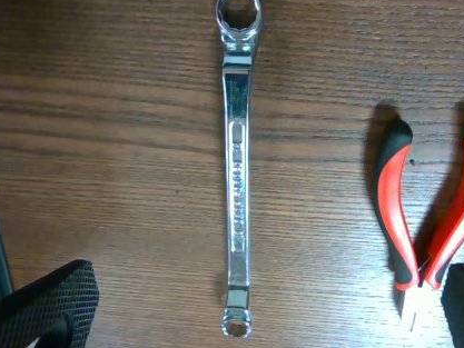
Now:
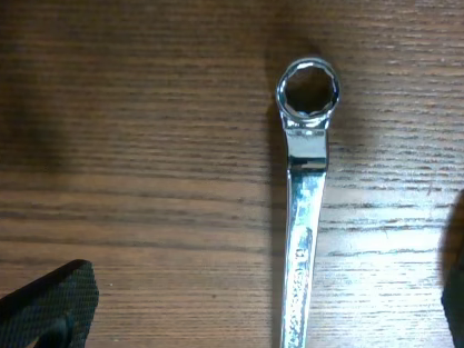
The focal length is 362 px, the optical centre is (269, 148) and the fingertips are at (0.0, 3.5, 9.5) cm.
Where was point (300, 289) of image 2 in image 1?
[240, 185]
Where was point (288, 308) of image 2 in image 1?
[232, 202]
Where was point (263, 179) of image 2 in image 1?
[212, 89]
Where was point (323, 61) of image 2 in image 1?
out of view
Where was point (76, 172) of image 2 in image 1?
[75, 79]
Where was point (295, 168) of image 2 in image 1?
[228, 70]
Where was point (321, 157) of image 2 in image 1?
[247, 64]
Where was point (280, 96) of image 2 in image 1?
[219, 15]
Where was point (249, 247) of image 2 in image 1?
[203, 148]
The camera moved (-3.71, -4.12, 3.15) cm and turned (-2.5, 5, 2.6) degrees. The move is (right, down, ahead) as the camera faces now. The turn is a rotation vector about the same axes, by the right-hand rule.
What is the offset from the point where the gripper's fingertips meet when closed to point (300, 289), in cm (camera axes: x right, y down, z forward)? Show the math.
Match in image 1: (240, 185)
Lens distortion: small
Corrected for the turn = (240, 185) rotated by (2.5, -5, -2.6) degrees = (209, 171)
Parallax in y = 171 - 289 = -118 px
Pixels from centre = 171 - 148 = 23 px
Depth = (focal length · move down - pixels from centre · move ahead) / parallax = (362 · (-4.12) - 23 · 3.15) / (-118) = (-1491.44 - 72.45) / (-118) = -1563.89 / (-118) = 13.3 cm
Right of the camera = (x - centre x) · depth / focal length = (300 - 269) · 13.3 / 362 = 1.1 cm
Down from the camera = (y - centre y) · depth / focal length = (289 - 148) · 13.3 / 362 = 5.2 cm
Offset = (right, down, depth) - fingertips = (1.1, 5.2, 13.3) - (0.0, 3.5, 9.5) = (1.1, 1.7, 3.8) cm
Between the fingers? no
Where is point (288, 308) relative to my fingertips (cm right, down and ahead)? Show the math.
Match in image 1: (232, 202)
Lens distortion: small
Corrected for the turn = (232, 202) rotated by (2.5, -5, -2.6) degrees = (202, 189)
Parallax in y = 189 - 308 = -119 px
Pixels from centre = 189 - 148 = 41 px
Depth = (focal length · move down - pixels from centre · move ahead) / parallax = (362 · (-4.12) - 41 · 3.15) / (-119) = (-1491.44 - 129.15) / (-119) = -1620.59 / (-119) = 13.6 cm
Right of the camera = (x - centre x) · depth / focal length = (288 - 269) · 13.6 / 362 = 0.7 cm
Down from the camera = (y - centre y) · depth / focal length = (308 - 148) · 13.6 / 362 = 6.0 cm
Offset = (right, down, depth) - fingertips = (0.7, 6.0, 13.6) - (0.0, 3.5, 9.5) = (0.7, 2.5, 4.1) cm
Between the fingers? no
